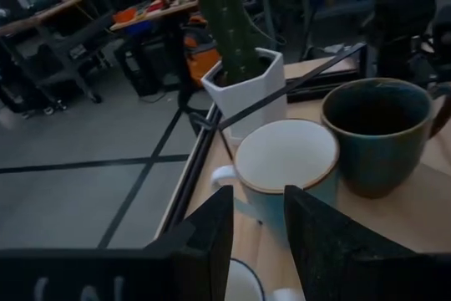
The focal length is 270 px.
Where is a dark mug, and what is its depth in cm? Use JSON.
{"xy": [376, 109], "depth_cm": 29.8}
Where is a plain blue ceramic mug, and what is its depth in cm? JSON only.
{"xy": [287, 153], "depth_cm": 23.6}
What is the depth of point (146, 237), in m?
1.496
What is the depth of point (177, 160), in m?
1.925
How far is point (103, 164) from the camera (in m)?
2.171
